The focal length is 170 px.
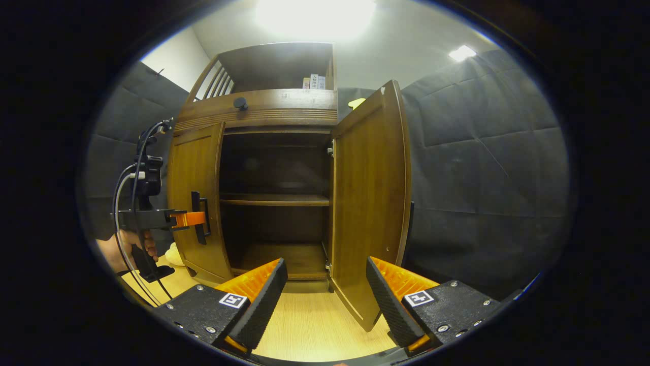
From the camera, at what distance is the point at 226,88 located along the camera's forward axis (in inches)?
25.69

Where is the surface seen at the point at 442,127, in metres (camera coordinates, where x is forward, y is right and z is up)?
(0.672, 0.636, 0.366)

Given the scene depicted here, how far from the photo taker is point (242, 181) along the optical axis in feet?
2.493

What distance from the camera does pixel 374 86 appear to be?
4.088 ft

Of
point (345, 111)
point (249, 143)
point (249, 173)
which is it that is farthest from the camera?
point (345, 111)

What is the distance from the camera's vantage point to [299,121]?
1.410 feet

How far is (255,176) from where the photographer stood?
2.521 ft

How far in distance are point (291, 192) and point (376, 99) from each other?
2.158ft

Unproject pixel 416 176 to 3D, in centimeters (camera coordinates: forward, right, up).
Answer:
(85.8, 53.0, 6.8)

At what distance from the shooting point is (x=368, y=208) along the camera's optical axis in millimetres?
268

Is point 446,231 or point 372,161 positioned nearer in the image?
point 372,161

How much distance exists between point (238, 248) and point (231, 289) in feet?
2.301

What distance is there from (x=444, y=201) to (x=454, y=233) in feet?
0.628

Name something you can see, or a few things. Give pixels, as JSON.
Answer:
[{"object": "handle", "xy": [202, 235]}]

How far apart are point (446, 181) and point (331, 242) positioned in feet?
2.136

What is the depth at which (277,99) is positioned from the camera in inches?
16.67

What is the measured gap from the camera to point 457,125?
0.574 meters

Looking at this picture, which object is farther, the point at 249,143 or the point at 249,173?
the point at 249,173
